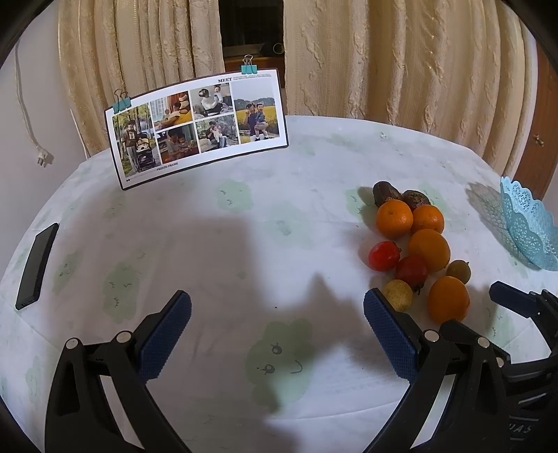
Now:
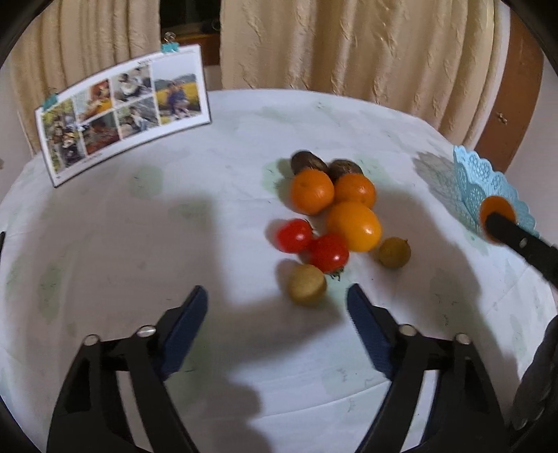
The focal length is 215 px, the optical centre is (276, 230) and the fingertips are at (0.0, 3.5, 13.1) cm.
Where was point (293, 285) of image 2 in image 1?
[389, 297]
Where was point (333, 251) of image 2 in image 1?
[417, 270]
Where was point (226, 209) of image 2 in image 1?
[319, 229]
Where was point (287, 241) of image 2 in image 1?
[379, 260]
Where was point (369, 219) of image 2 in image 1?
[441, 244]
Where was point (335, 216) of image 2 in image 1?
[415, 241]
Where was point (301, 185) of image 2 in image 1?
[388, 213]
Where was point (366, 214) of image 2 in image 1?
[439, 240]
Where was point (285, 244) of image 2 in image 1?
[376, 263]
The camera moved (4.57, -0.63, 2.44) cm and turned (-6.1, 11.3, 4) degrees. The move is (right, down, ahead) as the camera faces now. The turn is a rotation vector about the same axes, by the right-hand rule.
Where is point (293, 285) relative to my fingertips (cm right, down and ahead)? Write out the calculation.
Same point in image 1: (389, 297)
Lens distortion: too large to triangulate
Depth ≈ 13.0 cm
Right of the camera ≈ 1.0 cm
Down from the camera ≈ 3.5 cm
From the fingertips = (right, down, depth) − fingertips = (1.0, 3.5, 13.0) − (0.0, 3.5, 13.1) = (1.0, 0.0, -0.1) cm
Is that point where the fingertips would close? yes
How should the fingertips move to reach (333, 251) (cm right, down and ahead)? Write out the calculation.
Same point in image 1: (417, 270)
Lens distortion: too large to triangulate
Depth ≈ 14.2 cm
Right of the camera = (x − centre x) × depth / focal length = (333 − 276) × 14.2 / 215 = 3.8 cm
Down from the camera = (y − centre y) × depth / focal length = (251 − 230) × 14.2 / 215 = 1.4 cm
From the fingertips = (right, down, depth) − fingertips = (3.8, 1.4, 14.2) − (0.0, 3.5, 13.1) = (3.8, -2.1, 1.1) cm
Is that point where the fingertips would close? no
